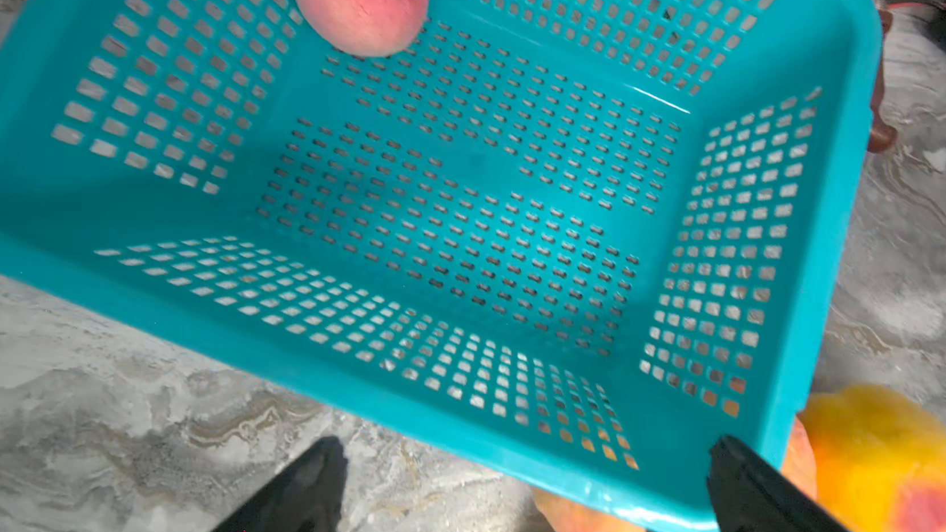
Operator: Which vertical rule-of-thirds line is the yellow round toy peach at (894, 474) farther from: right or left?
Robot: Left
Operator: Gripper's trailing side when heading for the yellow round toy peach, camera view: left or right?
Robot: Left
